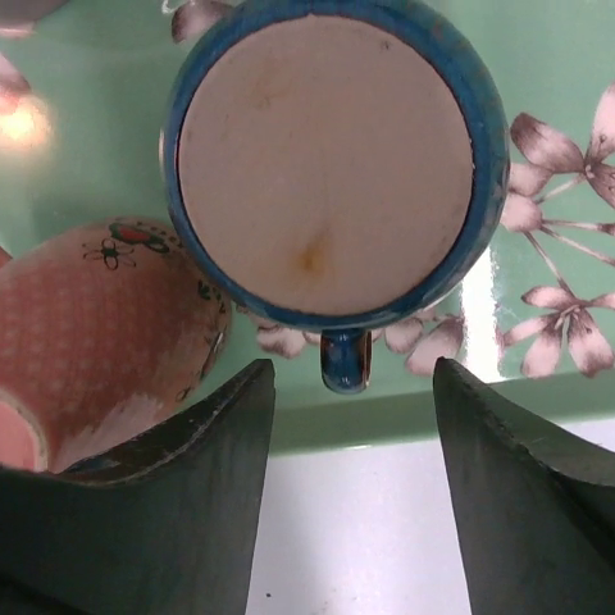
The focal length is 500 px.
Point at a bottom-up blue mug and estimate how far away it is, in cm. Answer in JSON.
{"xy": [326, 165], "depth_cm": 10.5}
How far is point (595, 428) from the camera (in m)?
0.20
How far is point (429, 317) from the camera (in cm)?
18.2
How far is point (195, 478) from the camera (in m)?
0.08
